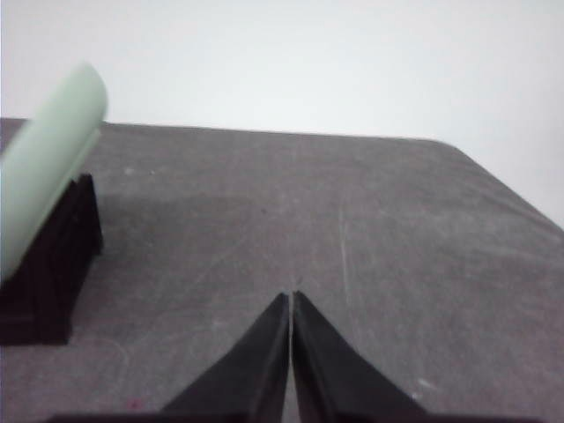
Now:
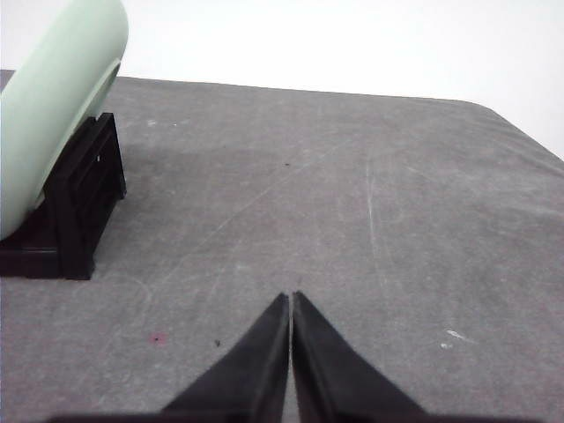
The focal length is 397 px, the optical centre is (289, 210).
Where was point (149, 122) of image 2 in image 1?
[127, 171]
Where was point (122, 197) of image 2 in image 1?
[100, 253]
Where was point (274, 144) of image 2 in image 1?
[250, 189]
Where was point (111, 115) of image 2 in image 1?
[89, 175]
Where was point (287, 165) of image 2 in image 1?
[263, 211]
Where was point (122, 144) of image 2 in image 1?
[99, 195]
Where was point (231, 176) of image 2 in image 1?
[208, 226]
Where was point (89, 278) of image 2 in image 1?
[66, 343]
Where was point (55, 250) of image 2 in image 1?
[33, 317]
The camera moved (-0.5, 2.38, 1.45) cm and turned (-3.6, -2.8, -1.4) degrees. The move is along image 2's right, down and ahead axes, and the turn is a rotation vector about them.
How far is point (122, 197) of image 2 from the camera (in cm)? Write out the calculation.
Match in image 1: (100, 253)
Lens distortion: small
Corrected for the turn = (100, 253) rotated by (3.6, 2.8, 1.4) degrees = (123, 223)
Shift in y = 223 - 197 = 26 px
Pixels from centre = 223 - 210 = 13 px
Depth = (focal length × move down - pixels from centre × move ahead) / shift = (397 × 2.38 - 13 × 1.45) / 26 = (944.86 - 18.85) / 26 = 926.01 / 26 = 35.6 cm
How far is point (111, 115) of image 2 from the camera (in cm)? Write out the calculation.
Match in image 1: (89, 175)
Lens distortion: small
Corrected for the turn = (89, 175) rotated by (3.6, 2.8, 1.4) degrees = (113, 146)
Shift in y = 146 - 115 = 31 px
Pixels from centre = 146 - 210 = -64 px
Depth = (focal length × move down - pixels from centre × move ahead) / shift = (397 × 2.38 - (-64) × 1.45) / 31 = (944.86 - (-92.8)) / 31 = 1037.66 / 31 = 33.5 cm
